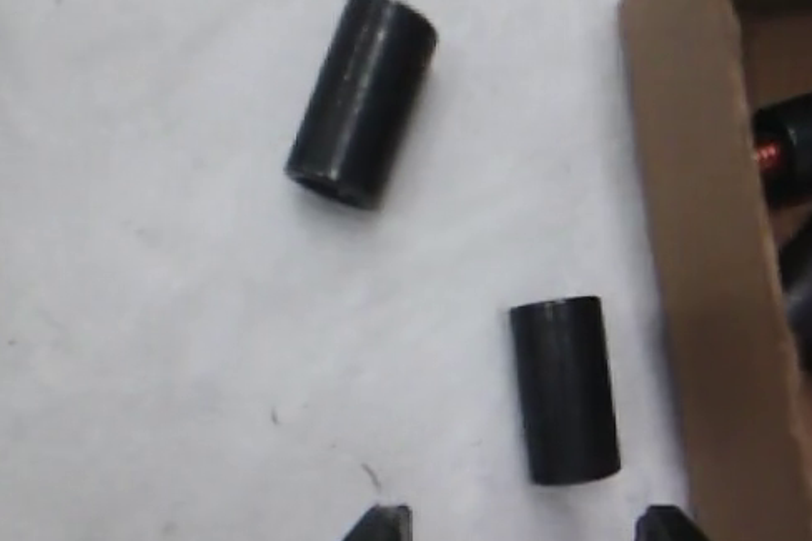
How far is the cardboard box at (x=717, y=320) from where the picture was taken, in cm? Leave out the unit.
14.1
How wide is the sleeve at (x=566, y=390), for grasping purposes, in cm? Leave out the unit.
1.7
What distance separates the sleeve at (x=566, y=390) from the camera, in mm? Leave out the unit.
149
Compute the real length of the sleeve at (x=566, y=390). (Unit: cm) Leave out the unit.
3.4
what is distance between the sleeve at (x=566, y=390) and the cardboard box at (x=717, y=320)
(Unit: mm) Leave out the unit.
30
